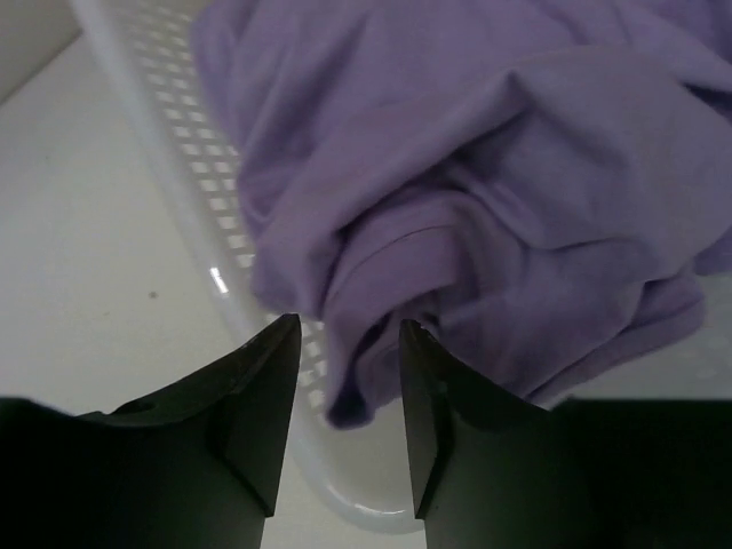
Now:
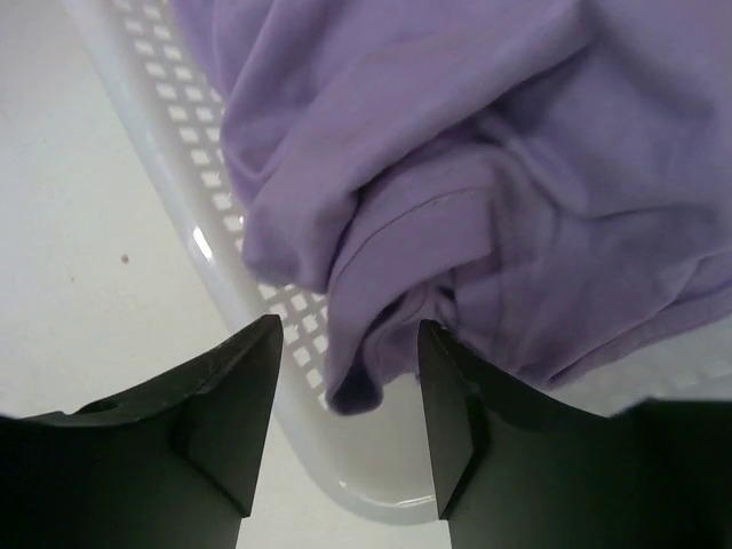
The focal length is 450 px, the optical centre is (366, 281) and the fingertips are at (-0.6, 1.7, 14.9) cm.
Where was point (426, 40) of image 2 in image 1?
[399, 104]
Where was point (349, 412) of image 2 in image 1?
[343, 425]
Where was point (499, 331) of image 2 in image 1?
[479, 351]
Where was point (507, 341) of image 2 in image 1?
[486, 361]
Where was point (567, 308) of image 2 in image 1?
[538, 331]
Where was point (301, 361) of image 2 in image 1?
[305, 383]
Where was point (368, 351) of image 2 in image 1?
[360, 372]
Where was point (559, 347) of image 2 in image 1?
[533, 366]
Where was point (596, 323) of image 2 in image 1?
[565, 344]
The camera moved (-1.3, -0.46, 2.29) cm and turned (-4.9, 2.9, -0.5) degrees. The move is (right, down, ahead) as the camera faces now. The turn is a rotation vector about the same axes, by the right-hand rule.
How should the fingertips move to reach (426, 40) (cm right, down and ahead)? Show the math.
Match in image 1: (399, 104)
Lens distortion: small
Without the rotation = (399, 104) rotated by (4.9, -2.9, 0.5) degrees = (379, 59)
Parallax in x = 379 - 426 = -47 px
Pixels from centre = 379 - 366 = 13 px
Depth = (focal length * move right - pixels from centre * move ahead) / parallax = (450 * (-1.3) - 13 * 2.29) / (-47) = (-585 - 29.77) / (-47) = -614.77 / (-47) = 13.1 cm
Right of the camera = (x - centre x) * depth / focal length = (426 - 366) * 13.1 / 450 = 1.7 cm
Down from the camera = (y - centre y) * depth / focal length = (40 - 281) * 13.1 / 450 = -7.0 cm
Offset = (right, down, depth) - fingertips = (1.7, -7.0, 13.1) - (-0.6, 1.7, 14.9) = (2.3, -8.7, -1.8) cm
Between the fingers? no
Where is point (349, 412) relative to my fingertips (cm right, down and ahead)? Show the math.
Match in image 1: (343, 425)
Lens distortion: small
Without the rotation = (343, 425) rotated by (4.9, -2.9, 0.5) degrees = (320, 384)
Parallax in x = 320 - 349 = -29 px
Pixels from centre = 320 - 366 = -46 px
Depth = (focal length * move right - pixels from centre * move ahead) / parallax = (450 * (-1.3) - (-46) * 2.29) / (-29) = (-585 - (-105.34)) / (-29) = -479.66 / (-29) = 16.5 cm
Right of the camera = (x - centre x) * depth / focal length = (349 - 366) * 16.5 / 450 = -0.6 cm
Down from the camera = (y - centre y) * depth / focal length = (412 - 281) * 16.5 / 450 = 4.8 cm
Offset = (right, down, depth) - fingertips = (-0.6, 4.8, 16.5) - (-0.6, 1.7, 14.9) = (0.0, 3.1, 1.6) cm
Between the fingers? no
